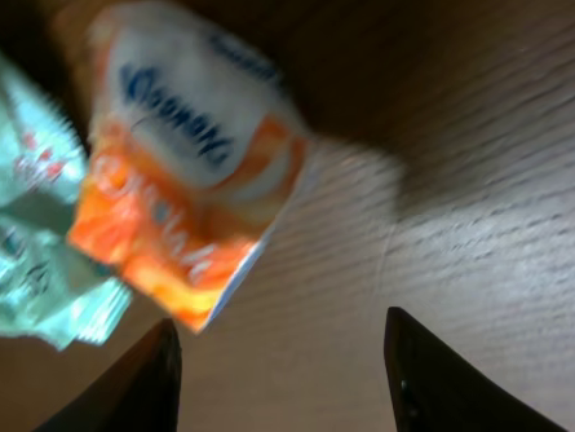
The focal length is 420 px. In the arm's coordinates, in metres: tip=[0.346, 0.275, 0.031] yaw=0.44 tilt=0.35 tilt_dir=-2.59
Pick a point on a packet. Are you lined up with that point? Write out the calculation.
Packet: pixel (202, 136)
Spot straight below the gripper: (317, 254)
Gap right in the image ≈ -0.016 m
Gap up in the image ≈ 0.047 m
Image right, in the arm's axes = (cos(yaw), sin(yaw)) = (cos(0.44), sin(0.44)) = (0.905, 0.426)
Image up, in the arm's axes = (-sin(yaw), cos(yaw)) = (-0.426, 0.905)
Move = gap right * image right + gap up * image up = -0.016 * (0.905, 0.426) + 0.047 * (-0.426, 0.905) = (-0.035, 0.036) m
Goal = tip + move = (0.346, 0.275) + (-0.035, 0.036) = (0.311, 0.311) m
Distance to move = sqrt((-0.035)^2 + 0.036^2) = 0.050 m
Lined up (within 0.02 m)? 0.050 >= 0.02, so no
